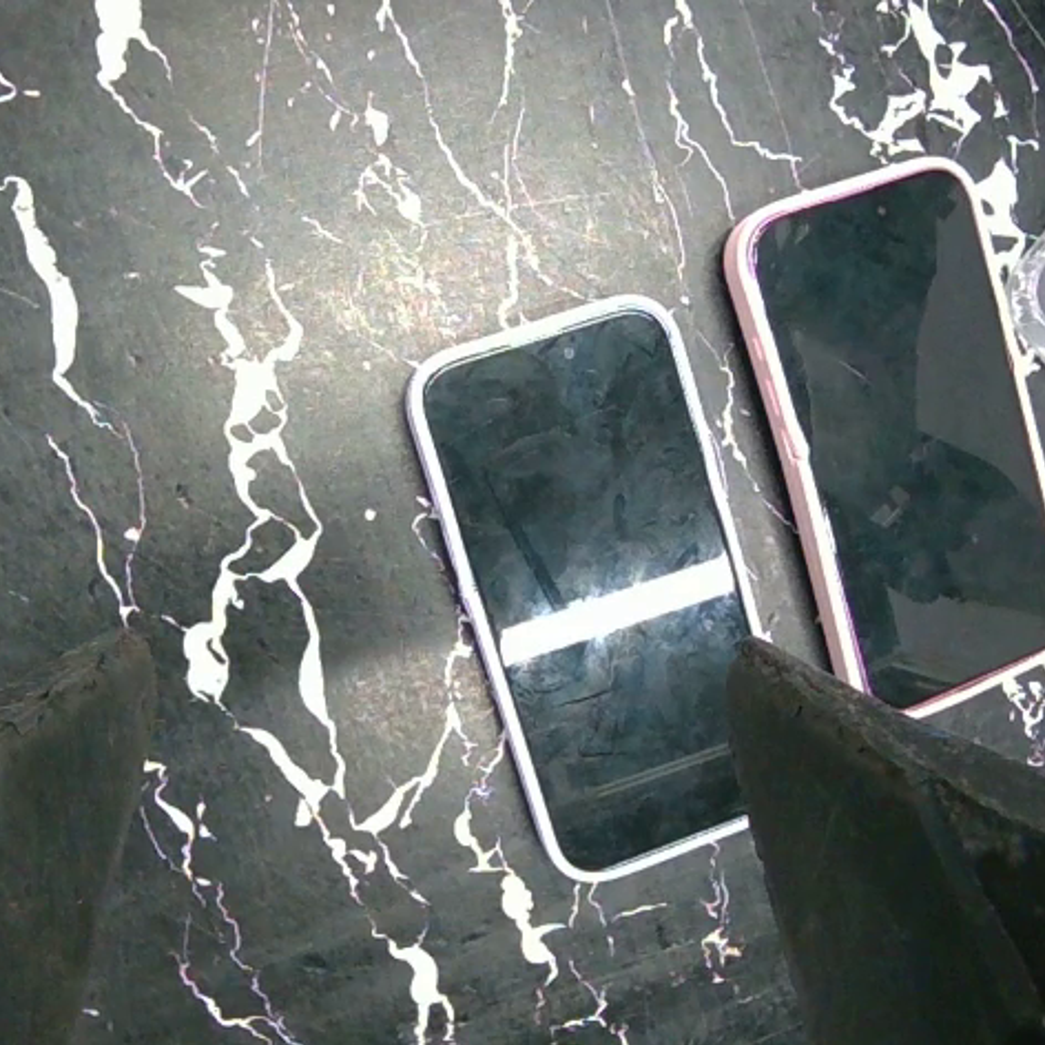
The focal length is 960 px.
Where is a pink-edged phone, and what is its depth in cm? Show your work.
Position in the image: (857, 260)
Edge pixels: (837, 185), (974, 693)
Span in the image = √((974 - 837)² + (693 - 185)²) = 526 px
Physical span ≈ 15.2 cm
Distance from the camera = focal length · physical span / span in the image = 960 · 15.2 / 526 = 27.7 cm
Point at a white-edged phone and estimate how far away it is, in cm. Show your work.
Position in the image: (556, 419)
Edge pixels: (527, 325), (686, 849)
Span in the image = √((686 - 527)² + (849 - 325)²) = 548 px
Physical span ≈ 15.1 cm
Distance from the camera = focal length · physical span / span in the image = 960 · 15.1 / 548 = 26.5 cm
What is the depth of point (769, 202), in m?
0.27
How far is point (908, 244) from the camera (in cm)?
26.4
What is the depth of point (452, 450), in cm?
25.0
